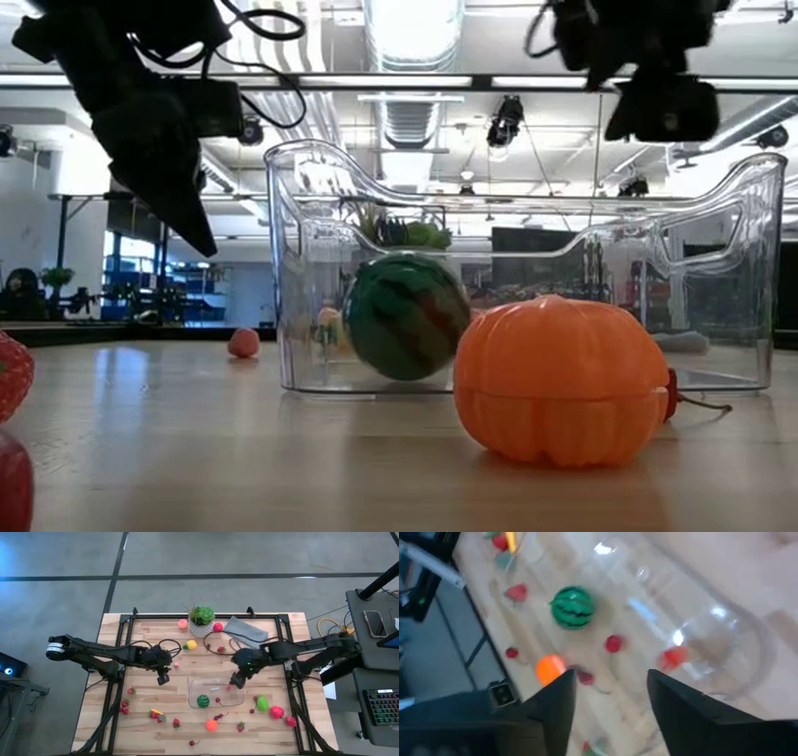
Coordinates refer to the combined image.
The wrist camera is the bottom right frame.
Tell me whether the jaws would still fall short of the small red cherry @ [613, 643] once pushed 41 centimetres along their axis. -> Nope
